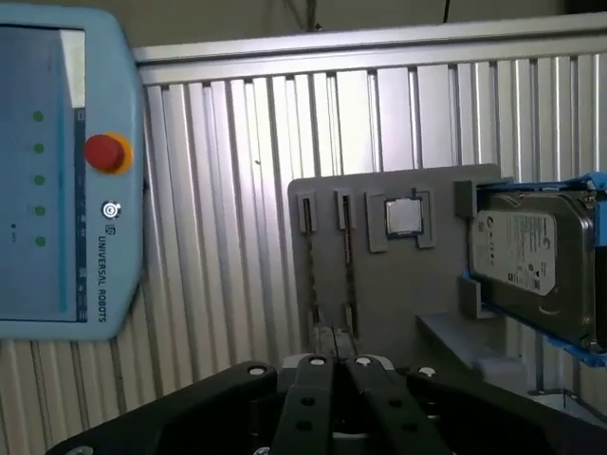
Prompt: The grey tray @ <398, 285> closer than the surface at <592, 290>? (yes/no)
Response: no

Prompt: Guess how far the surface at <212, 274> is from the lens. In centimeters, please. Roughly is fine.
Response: Estimated at 37 centimeters.

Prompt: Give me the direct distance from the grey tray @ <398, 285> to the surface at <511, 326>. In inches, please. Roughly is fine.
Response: Best guess: 5 inches.

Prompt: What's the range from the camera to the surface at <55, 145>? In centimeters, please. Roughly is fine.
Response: Approximately 33 centimeters.

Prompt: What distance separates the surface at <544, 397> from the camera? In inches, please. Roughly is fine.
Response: About 15 inches.

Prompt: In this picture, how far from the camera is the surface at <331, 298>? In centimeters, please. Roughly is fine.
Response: 37 centimeters or so.

